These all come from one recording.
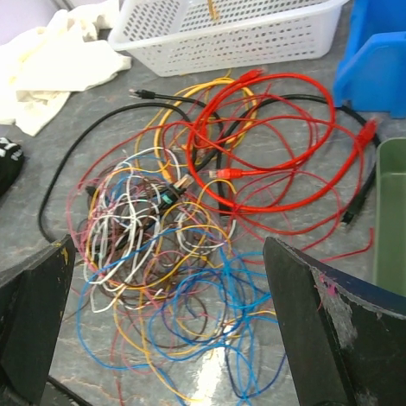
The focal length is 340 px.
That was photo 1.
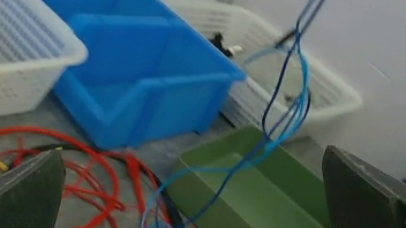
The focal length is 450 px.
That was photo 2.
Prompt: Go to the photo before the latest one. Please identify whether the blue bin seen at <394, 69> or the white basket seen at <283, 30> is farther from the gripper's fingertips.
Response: the white basket

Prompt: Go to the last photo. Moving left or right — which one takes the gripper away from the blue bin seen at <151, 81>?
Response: right

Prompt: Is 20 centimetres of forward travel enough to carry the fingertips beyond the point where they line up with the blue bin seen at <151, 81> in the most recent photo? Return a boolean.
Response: false

